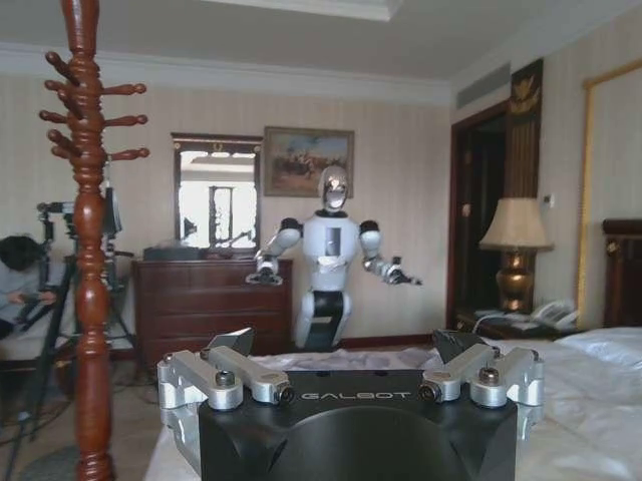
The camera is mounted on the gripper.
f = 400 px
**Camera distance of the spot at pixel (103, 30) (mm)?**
2763 mm

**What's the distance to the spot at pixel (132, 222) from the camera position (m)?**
3.248 m

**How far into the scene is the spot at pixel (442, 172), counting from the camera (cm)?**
376.7 cm

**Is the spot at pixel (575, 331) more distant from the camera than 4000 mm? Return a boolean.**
false

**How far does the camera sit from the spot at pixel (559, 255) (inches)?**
96.6 in

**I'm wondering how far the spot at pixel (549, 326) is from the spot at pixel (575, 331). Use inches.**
4.9 in

